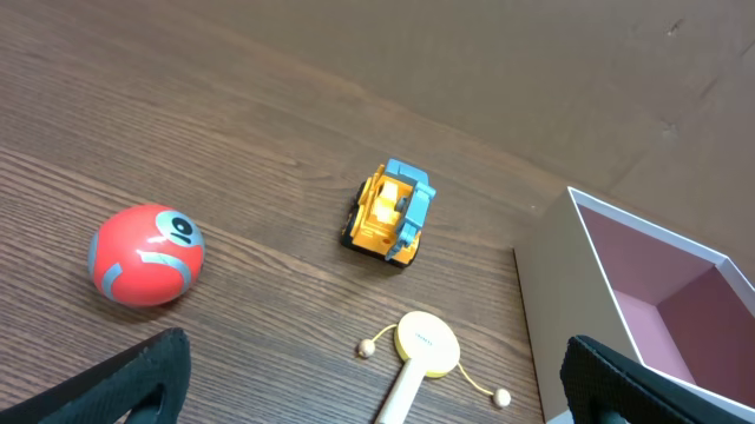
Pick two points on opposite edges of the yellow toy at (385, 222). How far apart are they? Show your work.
Physical size ~ 8.2 cm
Endpoints: (374, 254), (408, 165)
Apparent size = sqrt((408 - 374)**2 + (254 - 165)**2) = 95 px
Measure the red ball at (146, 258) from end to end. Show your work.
Physical size ~ 5.5 cm
Endpoints: (146, 205), (146, 305)
Apparent size = 305 - 205 = 100 px
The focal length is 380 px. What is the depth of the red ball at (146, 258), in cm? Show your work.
Depth = focal length * physical size / apparent size = 380 * 5.5 / 100 = 20.9 cm
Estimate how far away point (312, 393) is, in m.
0.232
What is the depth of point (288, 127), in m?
0.434
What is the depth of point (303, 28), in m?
0.558
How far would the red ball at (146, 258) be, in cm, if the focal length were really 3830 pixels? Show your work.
Depth = focal length * physical size / apparent size = 3830 * 5.5 / 100 = 210.7 cm
